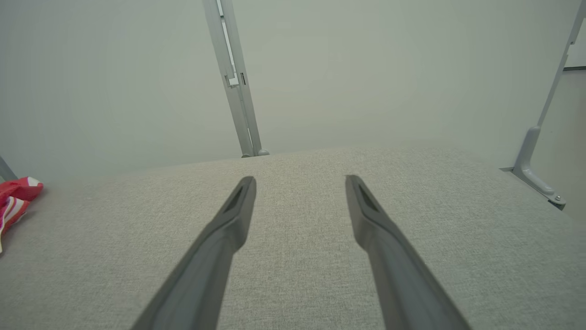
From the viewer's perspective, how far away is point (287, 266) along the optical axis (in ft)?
0.761

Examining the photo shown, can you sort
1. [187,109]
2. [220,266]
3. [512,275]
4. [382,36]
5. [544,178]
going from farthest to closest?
[544,178] > [187,109] > [382,36] > [512,275] > [220,266]

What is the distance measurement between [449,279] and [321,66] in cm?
61.9

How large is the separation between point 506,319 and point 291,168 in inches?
12.43

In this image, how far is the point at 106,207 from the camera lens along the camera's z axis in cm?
36.3

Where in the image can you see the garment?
(13, 196)

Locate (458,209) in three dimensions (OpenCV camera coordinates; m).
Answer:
(0.209, 0.058, 0.279)

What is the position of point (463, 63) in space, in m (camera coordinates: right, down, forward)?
(0.510, -0.298, 0.656)

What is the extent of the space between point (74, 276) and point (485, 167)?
59.0 cm

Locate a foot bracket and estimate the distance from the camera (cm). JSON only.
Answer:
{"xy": [524, 160], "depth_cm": 78.1}

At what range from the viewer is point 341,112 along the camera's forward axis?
73.9 cm

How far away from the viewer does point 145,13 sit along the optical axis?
605 mm

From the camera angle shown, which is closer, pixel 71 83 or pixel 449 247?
pixel 449 247

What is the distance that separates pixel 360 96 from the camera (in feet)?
2.335

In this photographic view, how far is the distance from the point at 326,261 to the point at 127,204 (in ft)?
1.097

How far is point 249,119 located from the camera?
759 millimetres

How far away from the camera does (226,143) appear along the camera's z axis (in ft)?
2.583

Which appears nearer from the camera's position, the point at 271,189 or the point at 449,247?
the point at 449,247

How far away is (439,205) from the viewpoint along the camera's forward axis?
0.947 feet
